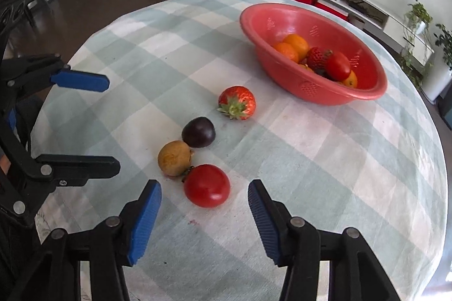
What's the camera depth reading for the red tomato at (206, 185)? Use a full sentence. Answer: The camera sees the red tomato at (206, 185) at a depth of 13.0 cm.
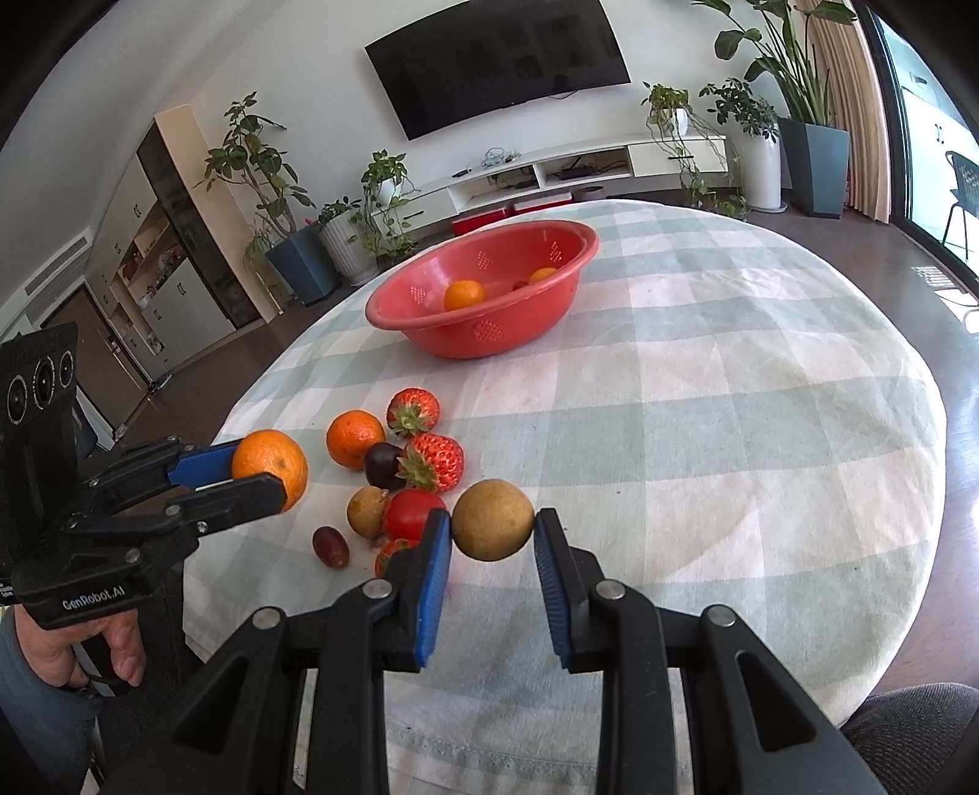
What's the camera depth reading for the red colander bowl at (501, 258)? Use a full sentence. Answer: The camera sees the red colander bowl at (501, 258) at a depth of 35.3 cm.
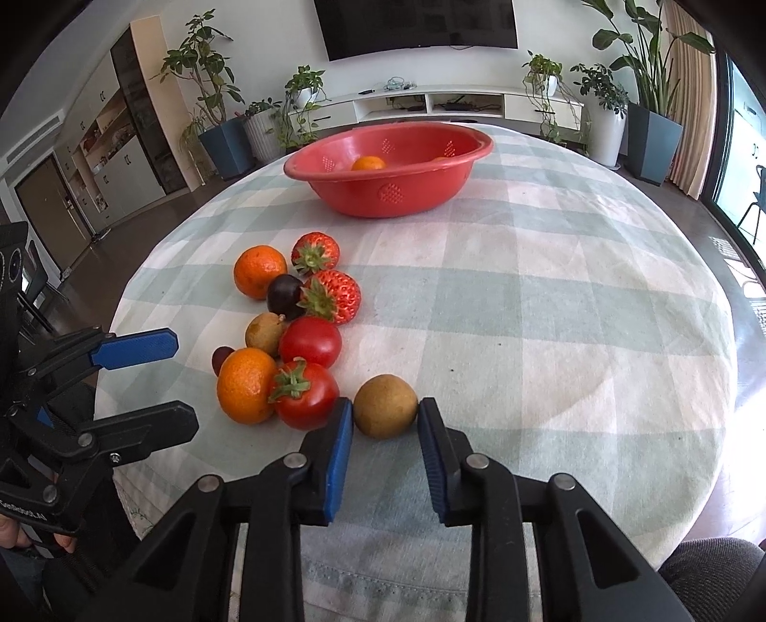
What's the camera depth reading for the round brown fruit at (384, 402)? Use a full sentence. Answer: The camera sees the round brown fruit at (384, 402) at a depth of 11.4 cm.
